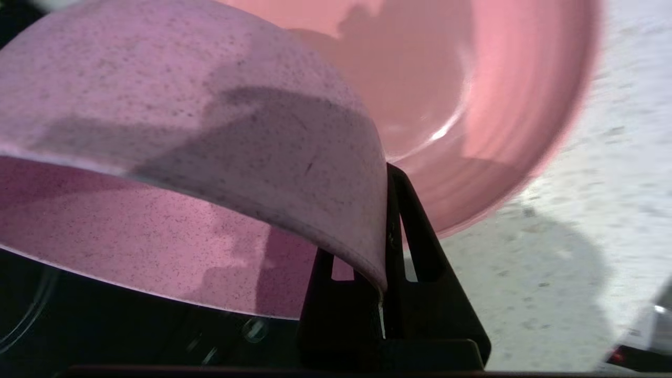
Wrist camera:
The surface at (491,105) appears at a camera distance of 15.7 cm.
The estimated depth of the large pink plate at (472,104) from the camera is 16.3 cm.
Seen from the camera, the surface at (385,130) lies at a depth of 17.6 cm.
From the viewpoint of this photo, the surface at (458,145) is 16.4 cm away.
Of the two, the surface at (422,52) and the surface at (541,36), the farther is the surface at (422,52).
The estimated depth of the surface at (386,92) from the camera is 17.4 cm.
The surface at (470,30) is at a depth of 16.0 cm.
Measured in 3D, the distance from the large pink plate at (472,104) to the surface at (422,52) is 3.5 cm.
